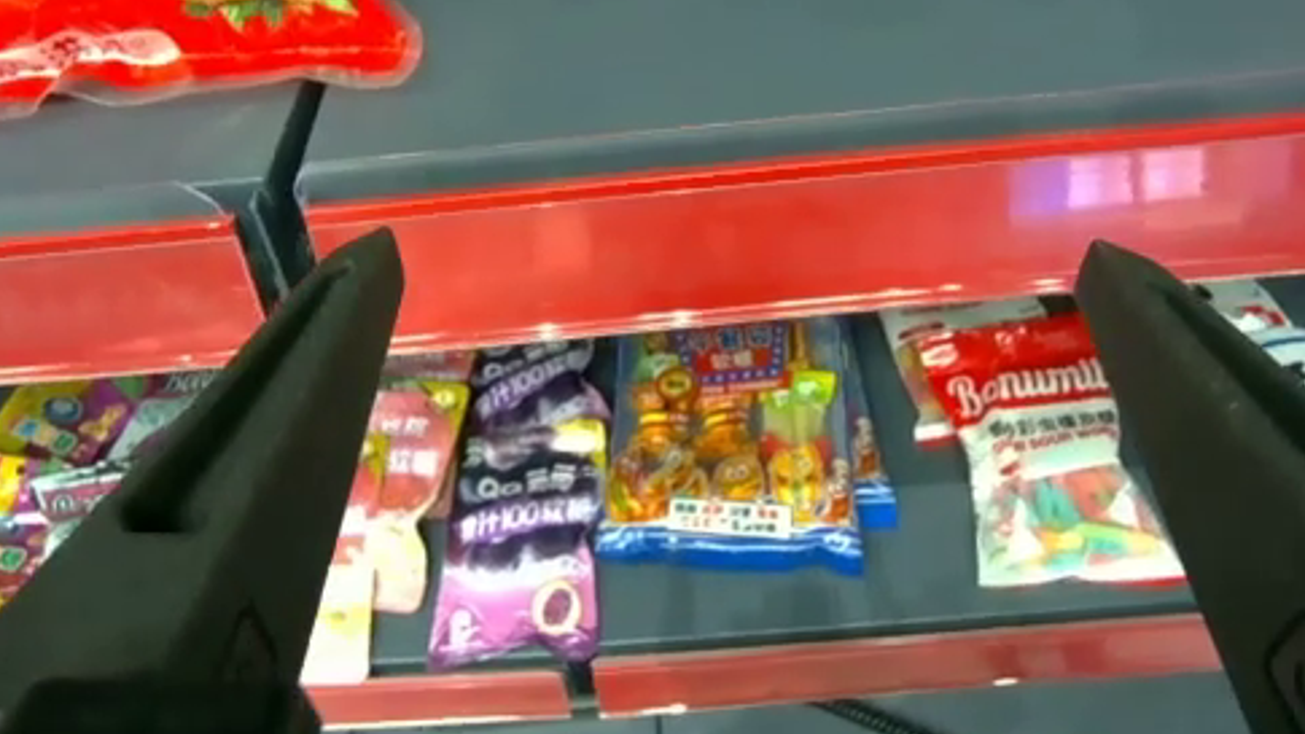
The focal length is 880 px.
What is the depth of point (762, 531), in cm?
51.9
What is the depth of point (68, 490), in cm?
59.1
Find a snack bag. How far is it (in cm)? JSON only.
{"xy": [730, 477], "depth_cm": 53.9}
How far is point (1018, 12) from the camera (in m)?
0.221
